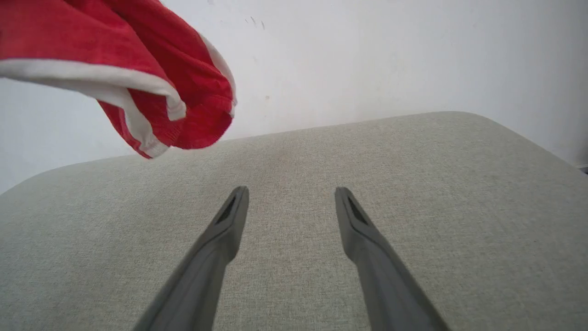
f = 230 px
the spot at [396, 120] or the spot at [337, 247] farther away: spot at [396, 120]
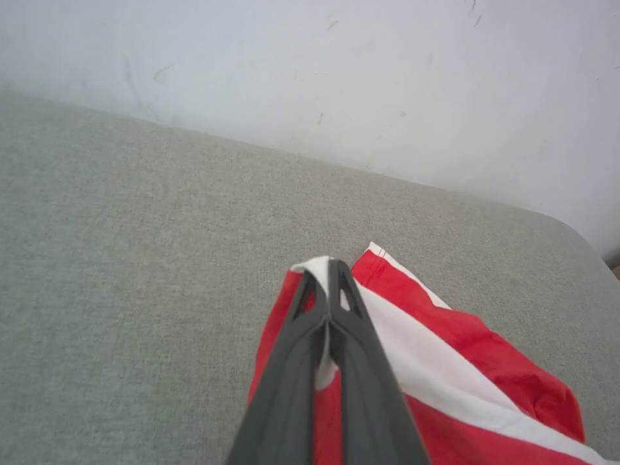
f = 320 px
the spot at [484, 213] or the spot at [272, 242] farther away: spot at [484, 213]
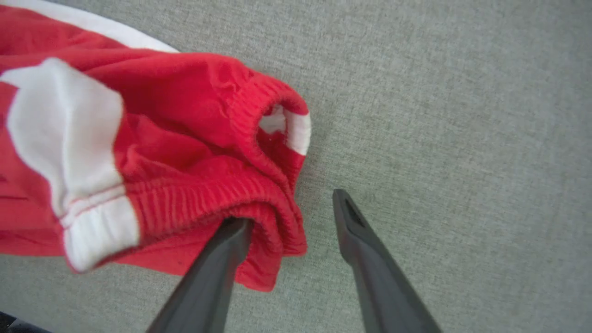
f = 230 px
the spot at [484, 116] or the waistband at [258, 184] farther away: spot at [484, 116]
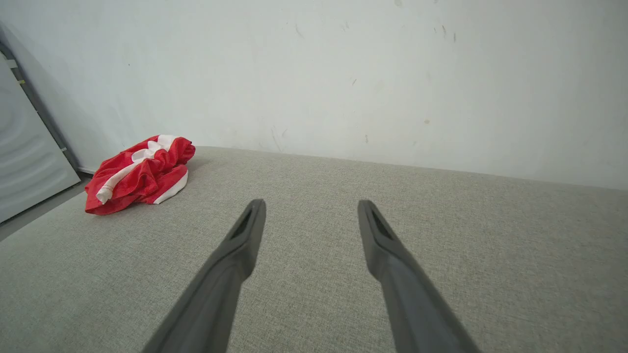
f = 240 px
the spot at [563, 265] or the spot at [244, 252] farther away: spot at [563, 265]
